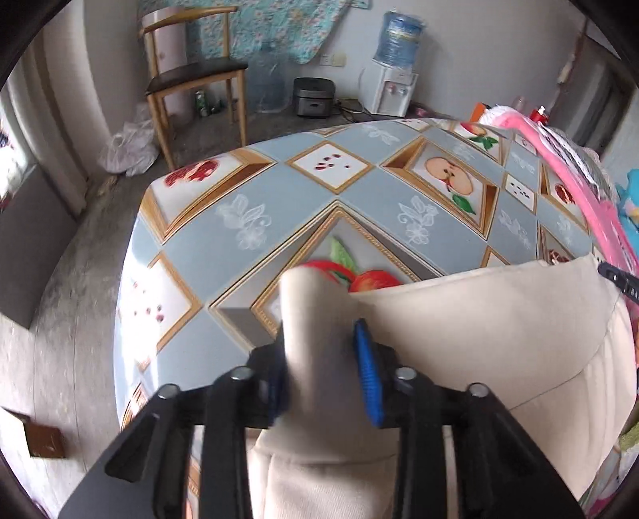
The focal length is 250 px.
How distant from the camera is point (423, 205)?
0.205 meters

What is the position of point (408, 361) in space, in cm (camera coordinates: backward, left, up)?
(-11.5, -4.6, -4.9)

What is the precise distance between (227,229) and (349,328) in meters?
0.116

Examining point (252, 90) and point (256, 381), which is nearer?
point (256, 381)

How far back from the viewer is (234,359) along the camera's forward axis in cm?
12.5

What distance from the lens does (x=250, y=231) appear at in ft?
0.562

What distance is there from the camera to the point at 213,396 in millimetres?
64

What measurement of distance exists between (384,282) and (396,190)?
100mm

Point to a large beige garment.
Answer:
(479,331)

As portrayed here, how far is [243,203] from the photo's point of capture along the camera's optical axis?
0.608 ft

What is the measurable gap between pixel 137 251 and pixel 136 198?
898 mm

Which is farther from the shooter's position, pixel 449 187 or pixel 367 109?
pixel 367 109

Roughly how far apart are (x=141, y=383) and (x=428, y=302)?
189 mm

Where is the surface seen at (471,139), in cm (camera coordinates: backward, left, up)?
(-31.3, -25.6, 21.7)

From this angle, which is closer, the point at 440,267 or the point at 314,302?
the point at 314,302

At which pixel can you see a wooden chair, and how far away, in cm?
[191, 76], 58.3 cm

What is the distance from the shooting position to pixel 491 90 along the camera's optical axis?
1221 mm

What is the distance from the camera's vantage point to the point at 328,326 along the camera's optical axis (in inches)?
4.19

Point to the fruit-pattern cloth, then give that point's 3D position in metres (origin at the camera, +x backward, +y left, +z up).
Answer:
(279, 199), at (-0.190, 0.032, 0.055)

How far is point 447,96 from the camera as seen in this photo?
1334 millimetres
